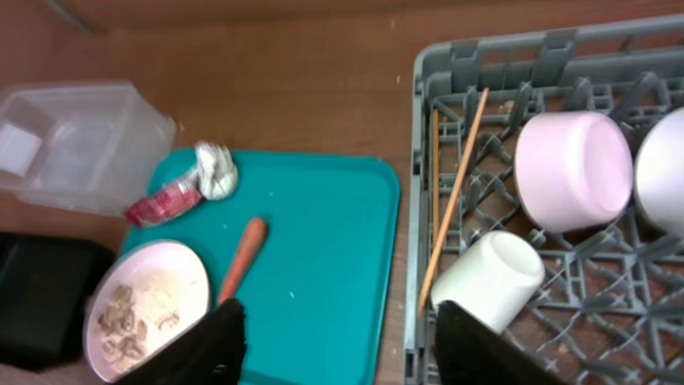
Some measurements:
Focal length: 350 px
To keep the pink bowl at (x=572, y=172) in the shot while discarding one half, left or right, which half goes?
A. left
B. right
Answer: A. left
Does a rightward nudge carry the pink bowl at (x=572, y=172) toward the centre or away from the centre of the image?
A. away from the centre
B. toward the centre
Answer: A. away from the centre
